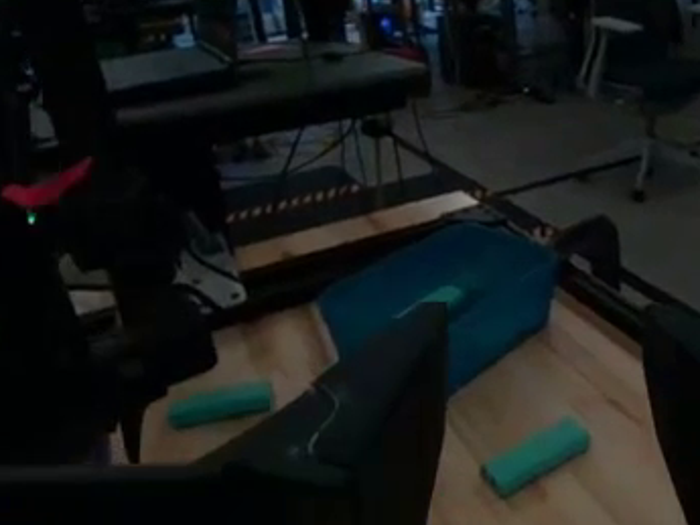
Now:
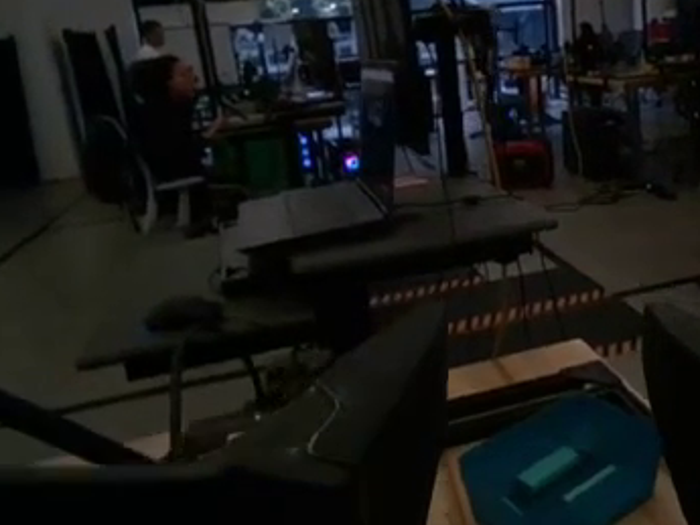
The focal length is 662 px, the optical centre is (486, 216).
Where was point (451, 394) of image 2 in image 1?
[316, 249]
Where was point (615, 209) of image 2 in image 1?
[495, 115]
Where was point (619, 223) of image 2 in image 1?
[499, 128]
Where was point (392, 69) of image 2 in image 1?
out of view
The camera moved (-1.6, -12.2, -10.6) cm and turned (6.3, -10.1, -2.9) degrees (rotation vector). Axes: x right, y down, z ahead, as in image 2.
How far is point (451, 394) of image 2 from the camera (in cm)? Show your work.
In image 1: (316, 249)
Lens distortion: small
Without the rotation = (316, 249) rotated by (-6.3, 10.1, 2.9) degrees = (432, 315)
Parallax in y = 315 - 394 = -79 px
Pixels from centre = 315 - 216 = 99 px
Depth = (focal length * move down - pixels from centre * move ahead) / parallax = (662 * (-12.2) - 99 * (-10.6)) / (-79) = (-8076.4 - (-1049.4)) / (-79) = -7027 / (-79) = 88.9 cm
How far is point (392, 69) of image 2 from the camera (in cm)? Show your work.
In image 1: out of view, so can't triangulate
Depth ≈ 109.3 cm
